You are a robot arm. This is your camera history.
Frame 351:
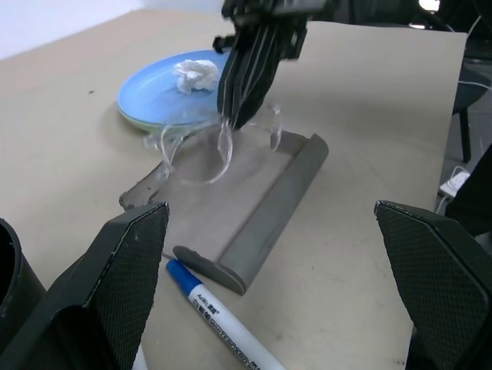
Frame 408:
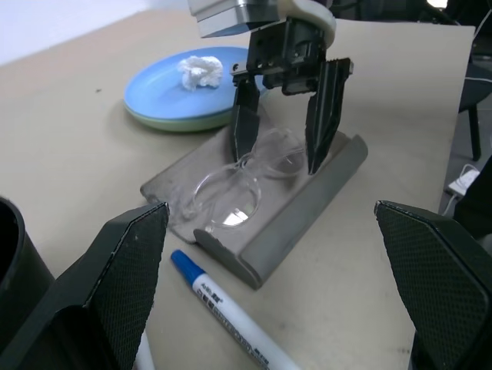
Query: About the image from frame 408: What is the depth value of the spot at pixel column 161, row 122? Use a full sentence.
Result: The estimated depth of the spot at pixel column 161, row 122 from the camera is 33.0 cm.
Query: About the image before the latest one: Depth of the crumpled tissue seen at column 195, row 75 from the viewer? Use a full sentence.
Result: The picture puts the crumpled tissue seen at column 195, row 75 at a depth of 38.5 cm.
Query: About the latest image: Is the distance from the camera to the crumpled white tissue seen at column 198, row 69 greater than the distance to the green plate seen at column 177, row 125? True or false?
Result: True.
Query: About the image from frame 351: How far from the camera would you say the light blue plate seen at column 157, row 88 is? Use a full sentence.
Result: The range from the camera to the light blue plate seen at column 157, row 88 is 42.7 cm.
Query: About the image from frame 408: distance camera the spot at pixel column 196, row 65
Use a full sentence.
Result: The range from the camera to the spot at pixel column 196, row 65 is 38.8 cm.
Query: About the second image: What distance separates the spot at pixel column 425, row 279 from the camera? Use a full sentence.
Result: By my estimate, the spot at pixel column 425, row 279 is 7.5 cm from the camera.
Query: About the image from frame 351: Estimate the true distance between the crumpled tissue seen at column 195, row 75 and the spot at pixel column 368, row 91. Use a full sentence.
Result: The vector from the crumpled tissue seen at column 195, row 75 to the spot at pixel column 368, row 91 has a length of 22.7 cm.
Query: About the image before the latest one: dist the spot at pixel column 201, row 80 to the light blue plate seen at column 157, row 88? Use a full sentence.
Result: In the real scene, the spot at pixel column 201, row 80 and the light blue plate seen at column 157, row 88 are separated by 7.2 cm, point to point.
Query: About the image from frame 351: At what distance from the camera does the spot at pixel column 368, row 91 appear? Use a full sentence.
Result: The depth of the spot at pixel column 368, row 91 is 39.5 cm.
